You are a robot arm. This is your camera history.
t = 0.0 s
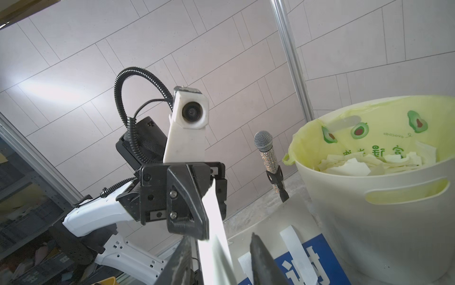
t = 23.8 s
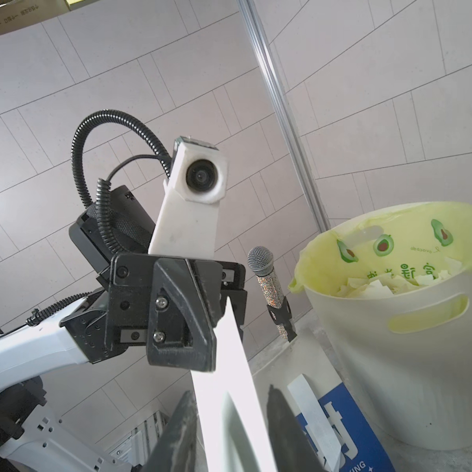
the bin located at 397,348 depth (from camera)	34.2 cm
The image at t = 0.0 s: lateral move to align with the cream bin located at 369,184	right 21.9 cm
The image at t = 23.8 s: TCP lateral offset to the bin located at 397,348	right 21.3 cm
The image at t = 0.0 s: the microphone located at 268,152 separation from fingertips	37.6 cm
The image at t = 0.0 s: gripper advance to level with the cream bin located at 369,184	13.0 cm
